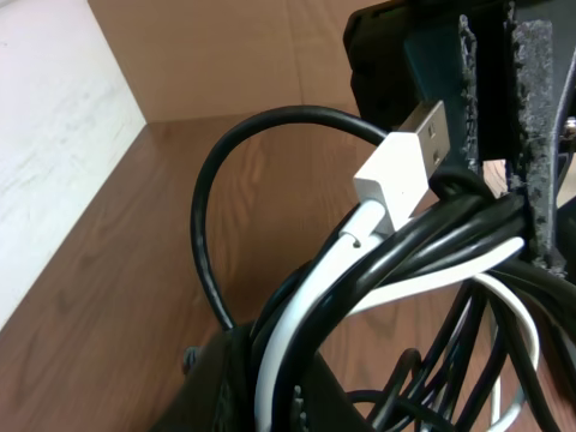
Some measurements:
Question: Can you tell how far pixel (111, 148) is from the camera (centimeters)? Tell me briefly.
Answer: The range from the camera to pixel (111, 148) is 84.6 cm.

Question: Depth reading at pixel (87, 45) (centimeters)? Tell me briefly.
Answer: The range from the camera to pixel (87, 45) is 78.1 cm.

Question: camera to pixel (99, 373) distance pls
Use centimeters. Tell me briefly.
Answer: Looking through the camera, pixel (99, 373) is about 48.8 cm away.

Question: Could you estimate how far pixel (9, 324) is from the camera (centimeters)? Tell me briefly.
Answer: The z-distance from the camera to pixel (9, 324) is 56.8 cm.

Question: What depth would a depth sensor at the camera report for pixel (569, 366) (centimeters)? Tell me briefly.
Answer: Pixel (569, 366) appears at a camera distance of 40.2 cm.

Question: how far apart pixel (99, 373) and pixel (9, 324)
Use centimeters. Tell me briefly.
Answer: The Euclidean distance from pixel (99, 373) to pixel (9, 324) measures 20.5 cm.

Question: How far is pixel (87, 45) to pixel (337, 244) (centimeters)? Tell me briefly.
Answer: A string stretched from pixel (87, 45) to pixel (337, 244) would measure 89.1 cm.

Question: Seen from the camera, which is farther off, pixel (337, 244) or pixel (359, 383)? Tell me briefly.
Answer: Comparing pixel (337, 244) with pixel (359, 383), the object at greater depth is pixel (359, 383).

